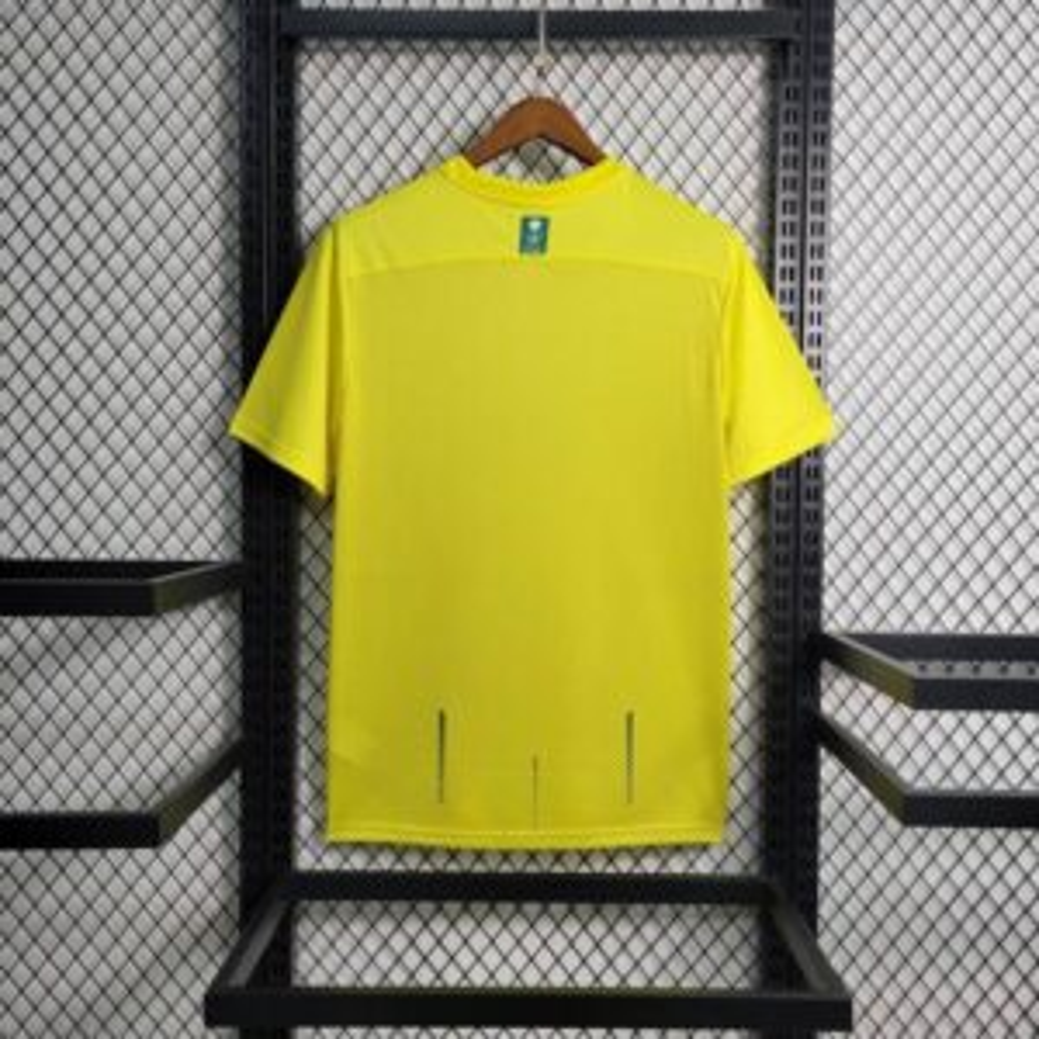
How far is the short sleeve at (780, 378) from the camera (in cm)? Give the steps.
Endpoints: (740, 239), (748, 481)
True size ≈ 26.3 cm
Size in pixels = √((748 − 740)² + (481 − 239)²) = 242 px
Focal length ≈ 1040 px
Distance from the camera = focal length × true size ÷ size in pixels = 1040 × 26.3 ÷ 242 = 113.0 cm
